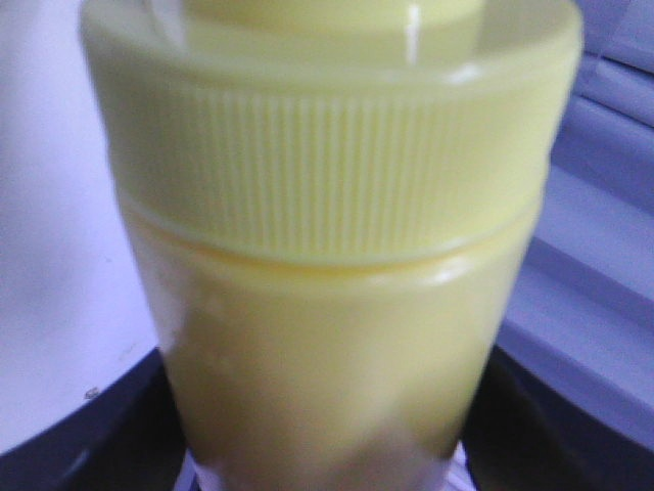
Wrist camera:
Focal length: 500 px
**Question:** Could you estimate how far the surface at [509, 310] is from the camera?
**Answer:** Its depth is about 0.891 meters.

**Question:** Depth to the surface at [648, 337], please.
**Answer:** Looks like 0.816 meters.

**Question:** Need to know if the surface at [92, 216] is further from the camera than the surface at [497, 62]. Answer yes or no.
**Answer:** yes

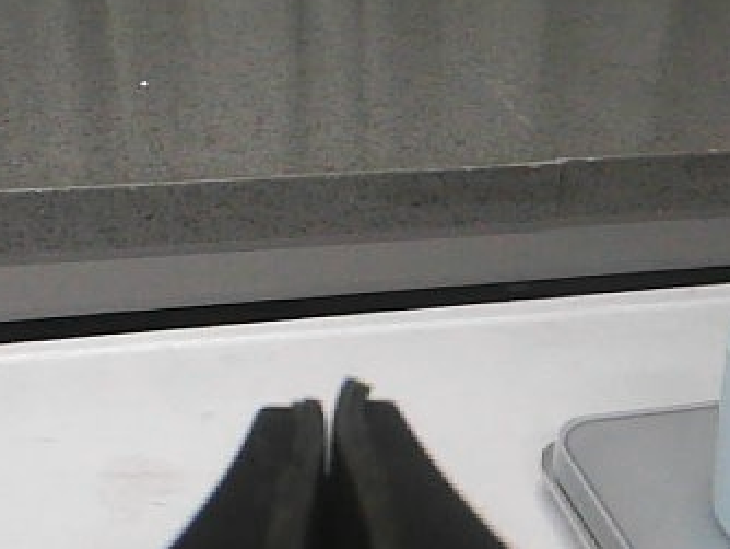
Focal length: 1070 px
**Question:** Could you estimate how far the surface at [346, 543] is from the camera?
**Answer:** Its depth is about 0.101 meters.

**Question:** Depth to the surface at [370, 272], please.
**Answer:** Looks like 0.639 meters.

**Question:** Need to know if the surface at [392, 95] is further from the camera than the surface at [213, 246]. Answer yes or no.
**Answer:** yes

